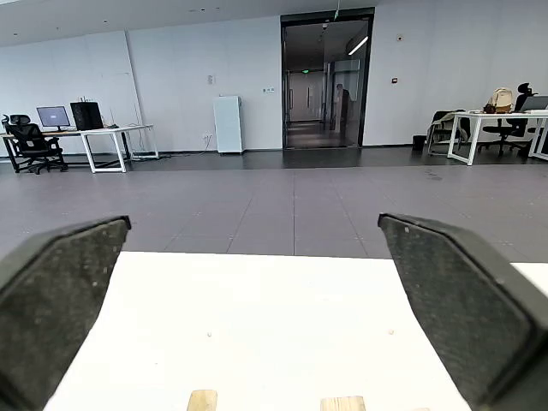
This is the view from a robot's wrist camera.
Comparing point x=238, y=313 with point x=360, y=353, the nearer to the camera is point x=360, y=353.
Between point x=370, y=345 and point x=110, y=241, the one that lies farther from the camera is point x=370, y=345.
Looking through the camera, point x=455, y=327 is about 0.065 meters away.
